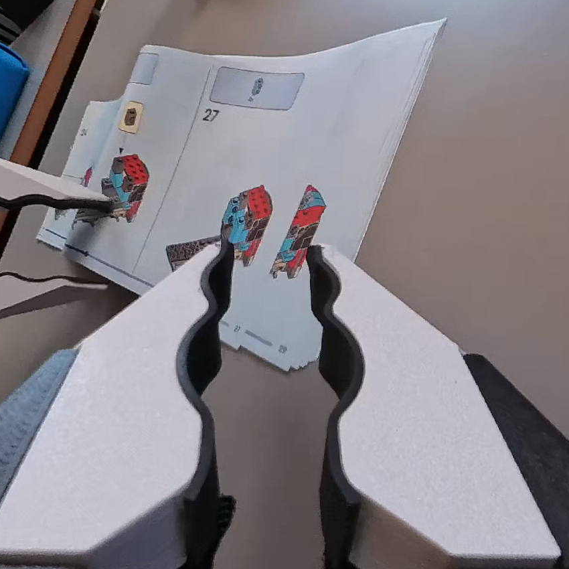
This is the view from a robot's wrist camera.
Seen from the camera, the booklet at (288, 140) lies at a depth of twenty-three centimetres.
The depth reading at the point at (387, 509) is seven centimetres.
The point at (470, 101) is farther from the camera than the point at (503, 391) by eight centimetres.
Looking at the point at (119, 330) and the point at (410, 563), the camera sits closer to the point at (410, 563).
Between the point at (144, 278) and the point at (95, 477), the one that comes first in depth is the point at (95, 477).
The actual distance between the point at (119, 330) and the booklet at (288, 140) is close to fifteen centimetres.
